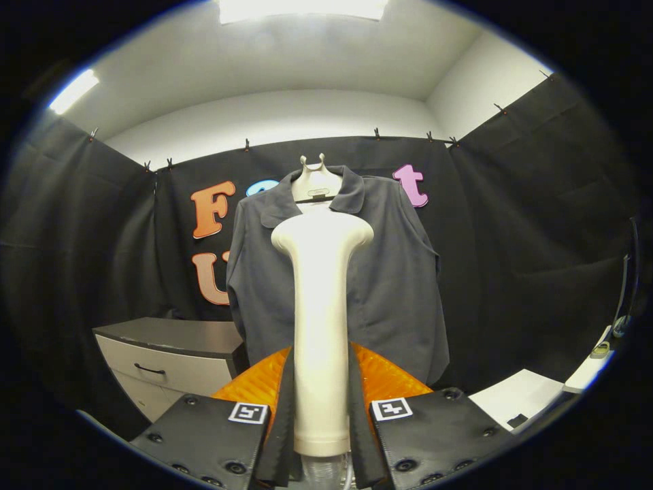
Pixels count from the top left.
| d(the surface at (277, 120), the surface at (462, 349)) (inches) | 83.2 |
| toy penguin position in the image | Not in this picture |
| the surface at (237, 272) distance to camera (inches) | 16.4 |
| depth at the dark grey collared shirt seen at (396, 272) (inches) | 16.7 |
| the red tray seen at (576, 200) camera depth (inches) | No red tray in view |
